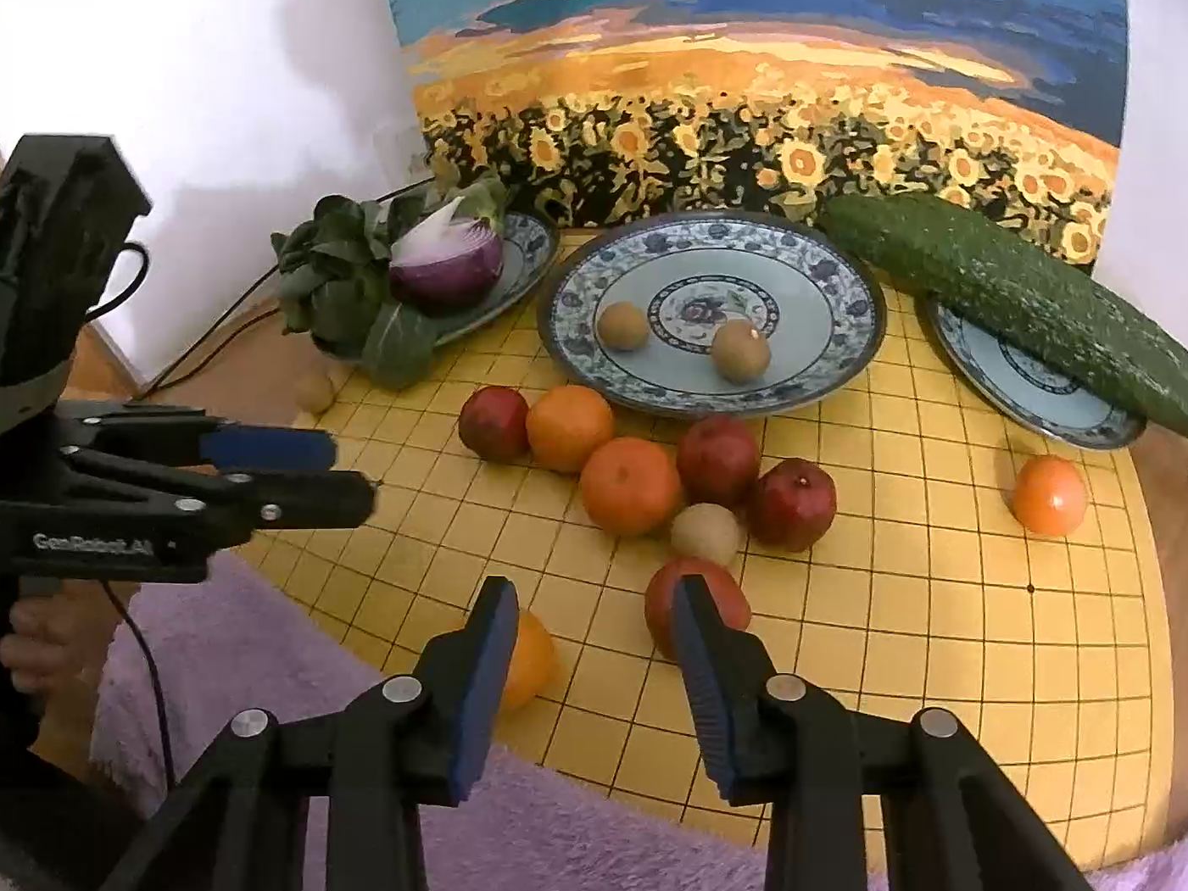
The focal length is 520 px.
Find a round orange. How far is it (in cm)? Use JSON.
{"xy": [570, 420], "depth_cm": 19.4}
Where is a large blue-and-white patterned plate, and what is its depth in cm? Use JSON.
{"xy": [697, 270], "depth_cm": 28.1}
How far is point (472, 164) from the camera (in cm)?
34.0
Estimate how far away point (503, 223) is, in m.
0.34
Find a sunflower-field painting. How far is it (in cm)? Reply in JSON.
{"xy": [640, 52], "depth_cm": 24.4}
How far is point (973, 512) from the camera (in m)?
0.17
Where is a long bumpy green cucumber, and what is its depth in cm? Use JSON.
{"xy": [984, 270], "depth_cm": 18.4}
